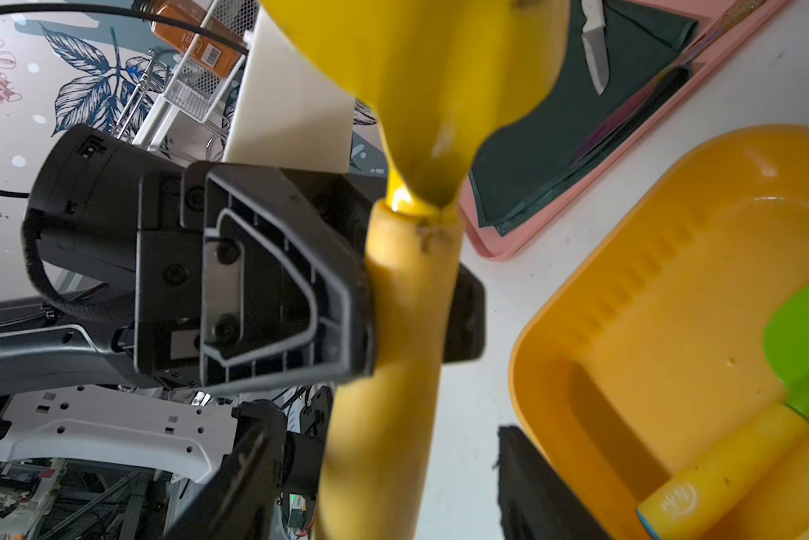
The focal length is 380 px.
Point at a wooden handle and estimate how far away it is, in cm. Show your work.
Pixel: (707, 488)
Edges: (651, 535), (798, 413)
Size in pixels = √((798 - 651)² + (535 - 413)²) = 191 px
Physical size ≈ 10.1 cm
Depth = focal length × physical size / size in pixels = 380 × 10.1 / 191 = 20.1 cm
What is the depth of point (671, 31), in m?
0.379
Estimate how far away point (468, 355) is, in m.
0.107
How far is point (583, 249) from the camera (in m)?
0.354
